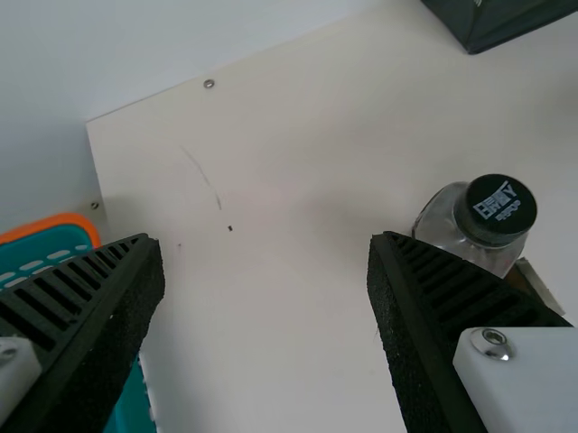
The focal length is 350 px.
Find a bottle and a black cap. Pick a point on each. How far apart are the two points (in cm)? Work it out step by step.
Bottle: pixel (480, 220), depth ≈ 19.2 cm
Black cap: pixel (497, 209), depth ≈ 19.4 cm
Difference in the image plane ≈ 1.1 cm
Depth difference = 19.4 - 19.2 = 0.2 cm
Total distance = √(difference in the image plane² + depth difference²) = √(1.1² + 0.2²) = 1.1 cm
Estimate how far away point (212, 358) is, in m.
0.34
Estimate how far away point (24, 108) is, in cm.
41.1
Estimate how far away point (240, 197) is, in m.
0.40
